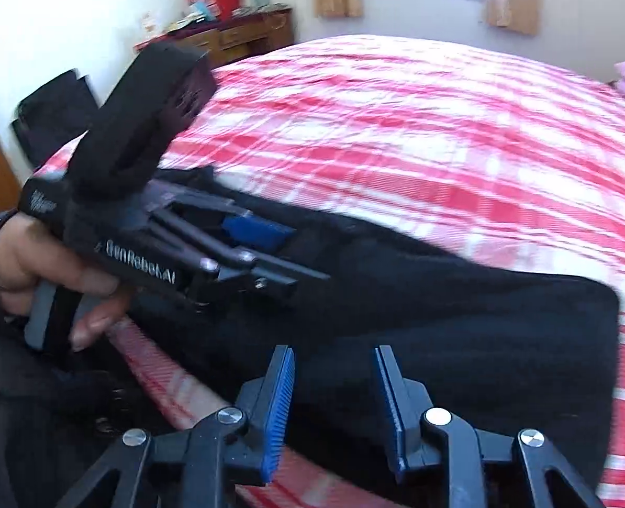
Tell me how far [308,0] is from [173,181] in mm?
2624

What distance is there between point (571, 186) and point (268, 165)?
1.114ft

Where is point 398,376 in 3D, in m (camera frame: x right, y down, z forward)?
(0.025, 0.036, 0.088)

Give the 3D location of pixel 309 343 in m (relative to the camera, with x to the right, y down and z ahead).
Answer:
(-0.002, 0.046, 0.160)

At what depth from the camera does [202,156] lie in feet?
1.302

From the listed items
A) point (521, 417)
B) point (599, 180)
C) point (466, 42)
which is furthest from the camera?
point (466, 42)

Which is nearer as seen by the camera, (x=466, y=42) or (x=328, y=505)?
(x=328, y=505)

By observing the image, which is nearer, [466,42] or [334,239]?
[334,239]

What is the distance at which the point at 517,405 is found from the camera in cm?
9.8

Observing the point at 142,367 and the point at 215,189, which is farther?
the point at 215,189

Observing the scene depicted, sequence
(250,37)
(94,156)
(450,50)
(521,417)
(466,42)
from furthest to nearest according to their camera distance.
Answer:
1. (250,37)
2. (466,42)
3. (450,50)
4. (94,156)
5. (521,417)

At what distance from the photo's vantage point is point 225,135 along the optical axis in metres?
0.439

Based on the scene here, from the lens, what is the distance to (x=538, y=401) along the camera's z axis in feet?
0.313

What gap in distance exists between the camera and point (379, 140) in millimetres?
361

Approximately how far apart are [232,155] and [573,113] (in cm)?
64.5

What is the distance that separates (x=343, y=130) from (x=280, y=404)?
14.83 inches

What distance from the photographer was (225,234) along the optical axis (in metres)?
0.217

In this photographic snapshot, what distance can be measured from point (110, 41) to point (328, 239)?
8.077ft

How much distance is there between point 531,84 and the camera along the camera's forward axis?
594mm

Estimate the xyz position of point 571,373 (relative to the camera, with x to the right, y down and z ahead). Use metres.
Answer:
(0.121, 0.055, 0.107)

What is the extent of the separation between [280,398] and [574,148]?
49.3 centimetres

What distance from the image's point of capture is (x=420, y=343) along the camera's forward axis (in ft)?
0.468

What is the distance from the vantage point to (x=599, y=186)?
0.841 ft
